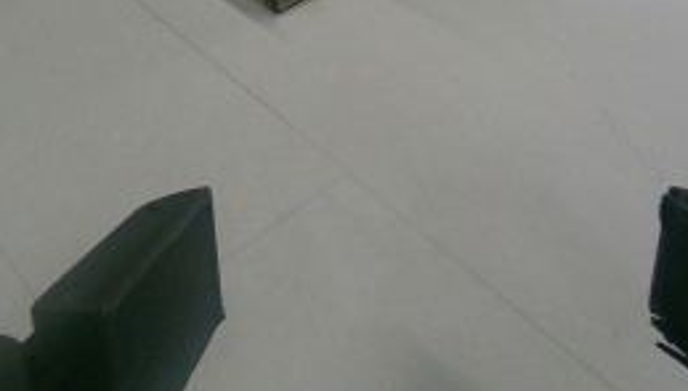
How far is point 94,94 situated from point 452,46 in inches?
5.41

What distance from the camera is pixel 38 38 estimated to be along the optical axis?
235 millimetres

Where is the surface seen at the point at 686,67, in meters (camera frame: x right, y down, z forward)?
(0.139, -0.052, 0.223)

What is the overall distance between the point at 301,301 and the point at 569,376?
0.075 m

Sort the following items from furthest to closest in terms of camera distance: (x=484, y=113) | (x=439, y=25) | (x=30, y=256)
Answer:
1. (x=439, y=25)
2. (x=484, y=113)
3. (x=30, y=256)

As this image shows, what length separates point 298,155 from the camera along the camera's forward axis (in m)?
0.197

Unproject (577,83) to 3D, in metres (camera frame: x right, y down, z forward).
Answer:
(0.091, -0.043, 0.217)

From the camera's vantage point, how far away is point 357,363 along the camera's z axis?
0.153m

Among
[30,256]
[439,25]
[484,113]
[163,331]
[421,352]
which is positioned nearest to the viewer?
[163,331]

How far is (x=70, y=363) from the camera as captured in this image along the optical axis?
6.5 centimetres

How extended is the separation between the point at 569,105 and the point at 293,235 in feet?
0.377

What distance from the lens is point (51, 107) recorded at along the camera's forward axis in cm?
21.2

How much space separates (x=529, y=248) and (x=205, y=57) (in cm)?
14.1

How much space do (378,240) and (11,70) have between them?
0.155 meters

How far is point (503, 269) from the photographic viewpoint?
0.169m

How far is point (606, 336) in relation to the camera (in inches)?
6.14

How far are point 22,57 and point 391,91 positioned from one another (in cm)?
14.2

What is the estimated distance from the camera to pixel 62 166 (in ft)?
0.641

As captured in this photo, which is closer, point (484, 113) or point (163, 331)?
point (163, 331)

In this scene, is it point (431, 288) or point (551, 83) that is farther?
point (551, 83)

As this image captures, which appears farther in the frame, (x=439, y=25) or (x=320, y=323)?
(x=439, y=25)

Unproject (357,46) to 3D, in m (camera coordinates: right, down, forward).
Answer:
(0.006, -0.060, 0.231)

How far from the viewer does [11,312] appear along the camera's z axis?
0.164 meters
